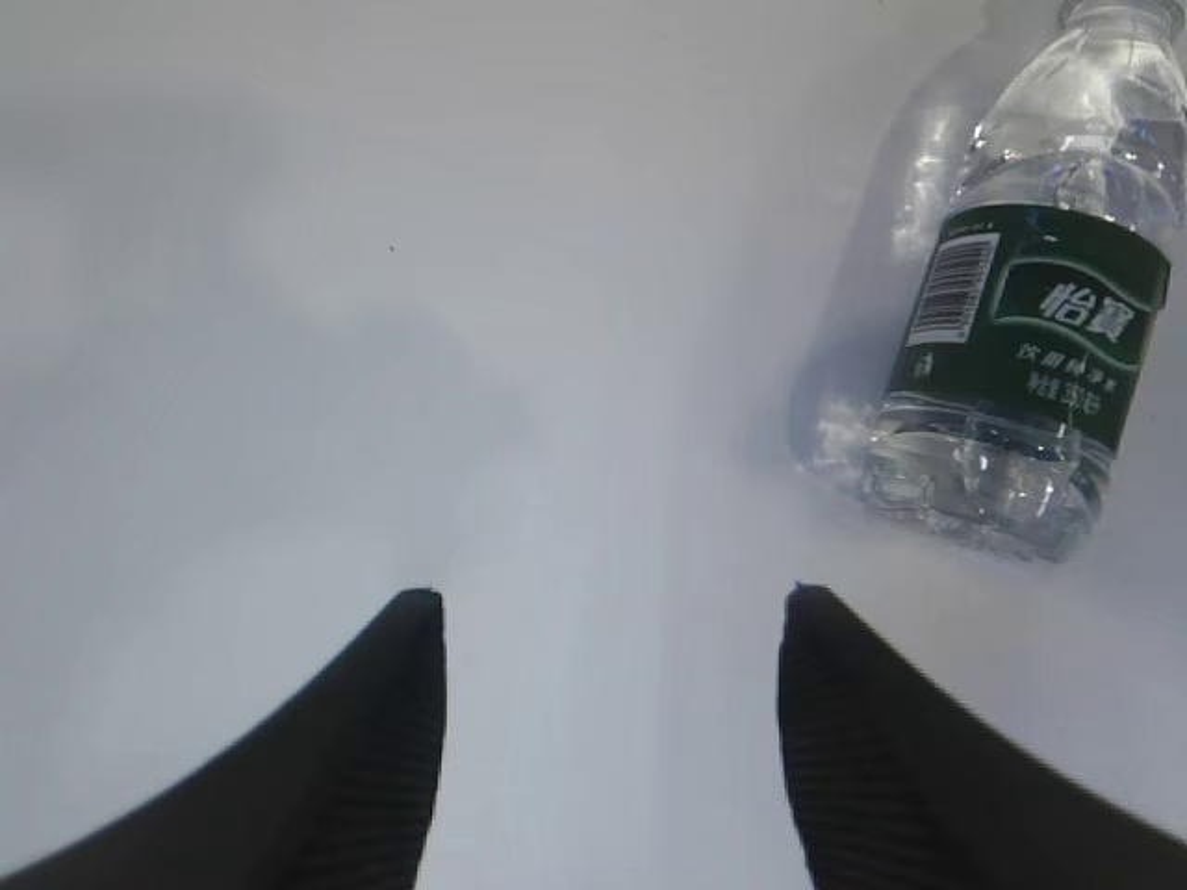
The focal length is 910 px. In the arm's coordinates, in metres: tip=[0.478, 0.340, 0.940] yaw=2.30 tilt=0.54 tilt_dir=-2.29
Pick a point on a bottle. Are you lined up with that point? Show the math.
Bottle: pixel (995, 436)
Spot straight below the gripper: (639, 607)
Offset right in the image: about 0.090 m
Offset up in the image: about 0.045 m
Image right, in the arm's axes = (cos(yaw), sin(yaw)) = (cos(2.30), sin(2.30)) = (-0.666, 0.746)
Image up, in the arm's axes = (-sin(yaw), cos(yaw)) = (-0.746, -0.666)
Move = offset right * image right + offset up * image up = 0.090 * (-0.666, 0.746) + 0.045 * (-0.746, -0.666) = (-0.094, 0.037) m
Target = tip + move = (0.478, 0.340) + (-0.094, 0.037) = (0.384, 0.377) m
Distance to move = sqrt((-0.094)^2 + 0.037^2) = 0.101 m
Lined up (within 0.02 m)? 0.101 >= 0.02, so no
